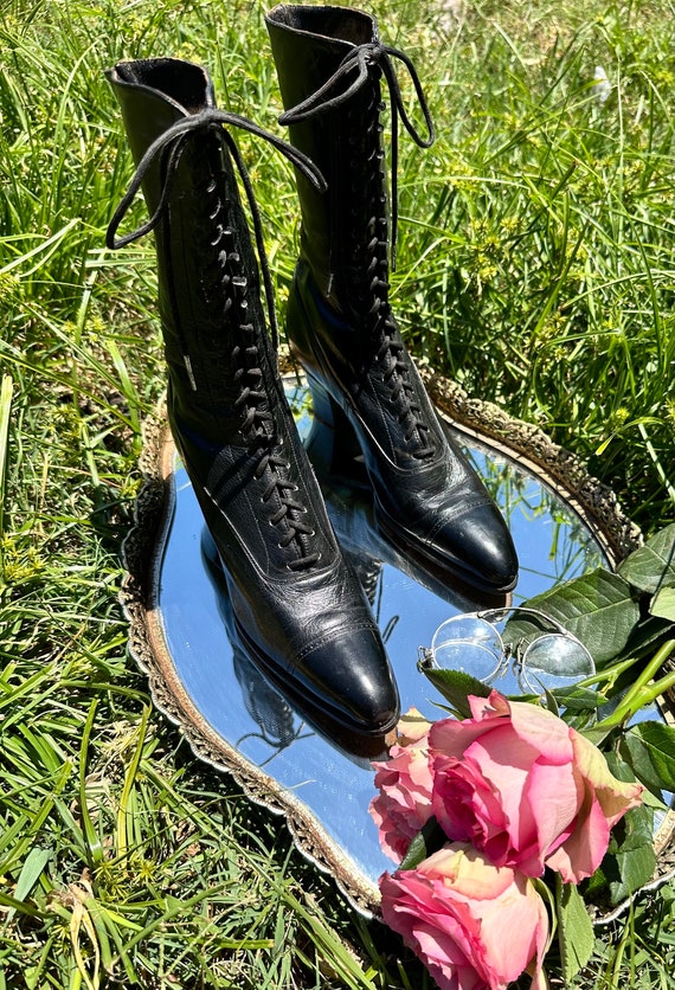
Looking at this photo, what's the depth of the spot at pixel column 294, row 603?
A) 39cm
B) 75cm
B)
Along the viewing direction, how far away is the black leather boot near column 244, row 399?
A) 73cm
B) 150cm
A)
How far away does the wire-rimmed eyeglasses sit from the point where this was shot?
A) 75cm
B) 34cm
A)
